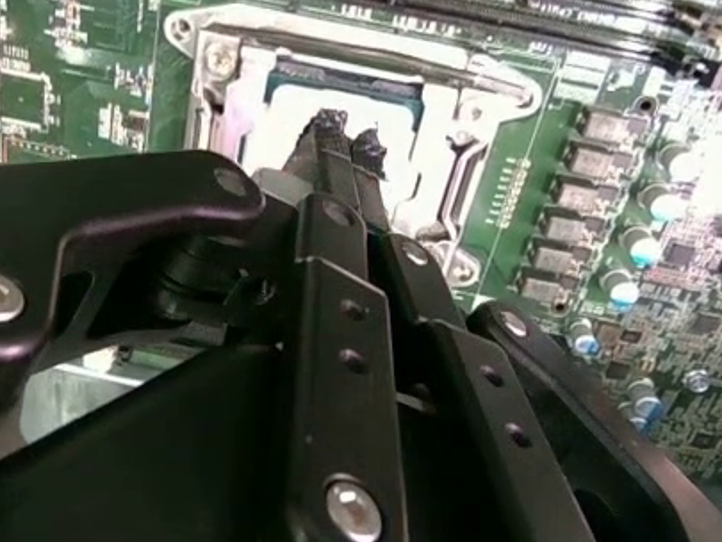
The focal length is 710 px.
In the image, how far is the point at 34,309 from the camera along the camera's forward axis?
0.069 metres

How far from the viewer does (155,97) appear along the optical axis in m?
0.193

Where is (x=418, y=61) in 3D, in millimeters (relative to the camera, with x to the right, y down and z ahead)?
(15, -55, 186)

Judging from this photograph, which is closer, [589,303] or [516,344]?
[516,344]

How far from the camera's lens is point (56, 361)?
0.090 m

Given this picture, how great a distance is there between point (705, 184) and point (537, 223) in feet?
0.150

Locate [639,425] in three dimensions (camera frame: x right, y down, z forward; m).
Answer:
(0.087, 0.048, 0.239)

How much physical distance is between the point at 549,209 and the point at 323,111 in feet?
0.231

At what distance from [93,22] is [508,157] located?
4.77 inches

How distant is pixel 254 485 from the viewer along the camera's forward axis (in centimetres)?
7.0

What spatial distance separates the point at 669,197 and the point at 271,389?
15.3 cm

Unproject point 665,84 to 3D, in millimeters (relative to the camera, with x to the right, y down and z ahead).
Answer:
(79, -49, 192)

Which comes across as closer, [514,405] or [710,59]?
[514,405]

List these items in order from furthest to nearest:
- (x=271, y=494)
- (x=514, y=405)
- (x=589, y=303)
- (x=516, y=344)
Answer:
(x=589, y=303), (x=516, y=344), (x=514, y=405), (x=271, y=494)

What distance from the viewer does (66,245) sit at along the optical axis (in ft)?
0.263

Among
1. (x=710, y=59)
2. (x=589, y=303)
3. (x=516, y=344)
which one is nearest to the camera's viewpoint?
(x=516, y=344)

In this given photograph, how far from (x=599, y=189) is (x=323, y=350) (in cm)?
14.7

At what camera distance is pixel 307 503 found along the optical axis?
0.203 ft

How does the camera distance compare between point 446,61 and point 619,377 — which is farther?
point 619,377

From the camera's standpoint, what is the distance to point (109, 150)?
0.202m

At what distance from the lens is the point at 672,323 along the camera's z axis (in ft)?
0.755

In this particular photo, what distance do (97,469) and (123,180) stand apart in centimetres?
4.5

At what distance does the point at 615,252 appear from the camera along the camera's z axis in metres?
0.217
